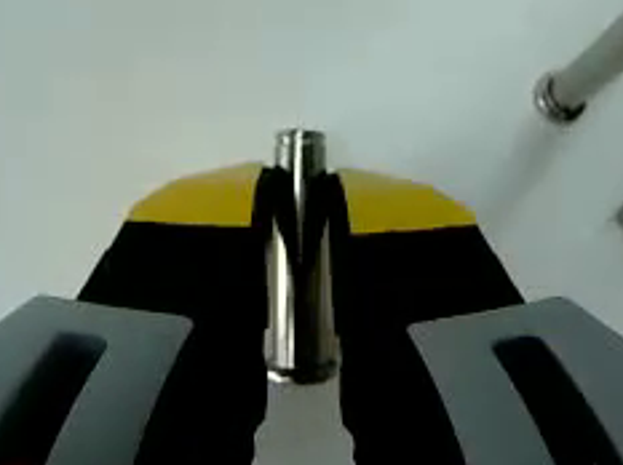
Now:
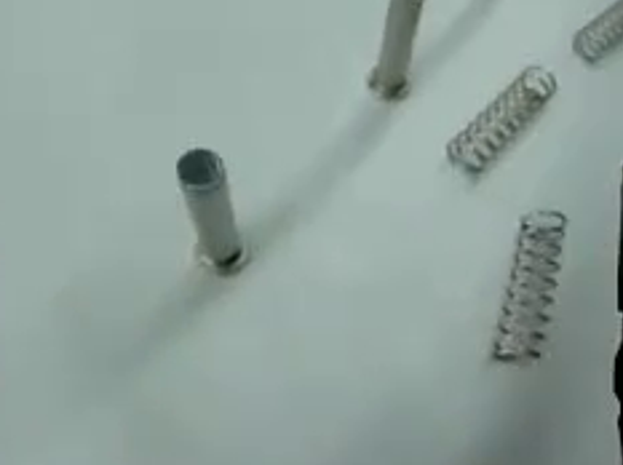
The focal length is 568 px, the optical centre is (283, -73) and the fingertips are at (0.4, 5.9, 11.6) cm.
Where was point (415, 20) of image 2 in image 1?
out of view
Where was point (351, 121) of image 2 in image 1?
[515, 146]
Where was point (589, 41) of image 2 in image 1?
out of view
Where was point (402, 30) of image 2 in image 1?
[621, 54]
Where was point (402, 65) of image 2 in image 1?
[593, 87]
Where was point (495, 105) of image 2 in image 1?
out of view
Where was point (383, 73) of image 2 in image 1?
[563, 88]
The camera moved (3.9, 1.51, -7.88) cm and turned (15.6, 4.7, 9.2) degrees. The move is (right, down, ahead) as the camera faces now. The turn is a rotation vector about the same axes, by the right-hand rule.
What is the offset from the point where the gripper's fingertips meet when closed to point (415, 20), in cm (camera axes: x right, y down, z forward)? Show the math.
In image 1: out of view, so can't triangulate
Depth by eye: about 19.0 cm
Right of the camera: about 4.6 cm
Down from the camera: about 3.2 cm
Offset = (right, down, depth) - fingertips = (4.6, 3.2, 19.0) - (0.4, 5.9, 11.6) = (4.2, -2.7, 7.4) cm
Between the fingers? no
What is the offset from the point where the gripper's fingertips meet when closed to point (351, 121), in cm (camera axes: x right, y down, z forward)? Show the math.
In image 1: (515, 146)
Lens distortion: too large to triangulate
Depth by eye: about 20.3 cm
Right of the camera: about 2.6 cm
Down from the camera: about 7.3 cm
Offset = (right, down, depth) - fingertips = (2.6, 7.3, 20.3) - (0.4, 5.9, 11.6) = (2.2, 1.4, 8.7) cm
Between the fingers? no
